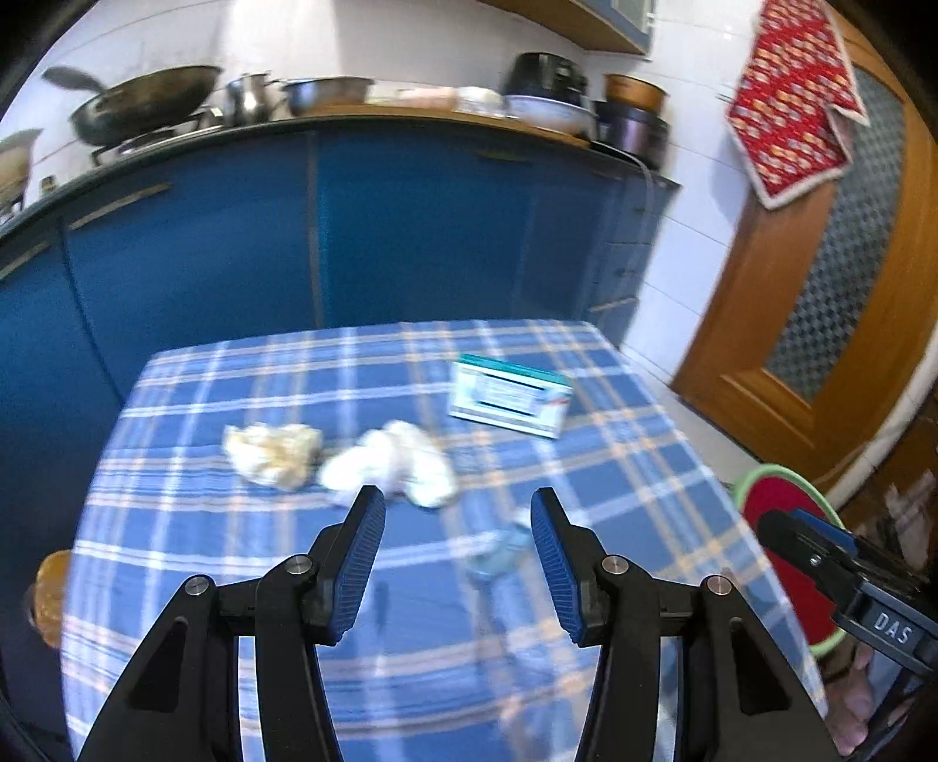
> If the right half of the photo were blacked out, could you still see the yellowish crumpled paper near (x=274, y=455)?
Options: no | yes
yes
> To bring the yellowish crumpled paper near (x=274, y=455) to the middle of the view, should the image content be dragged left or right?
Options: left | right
right
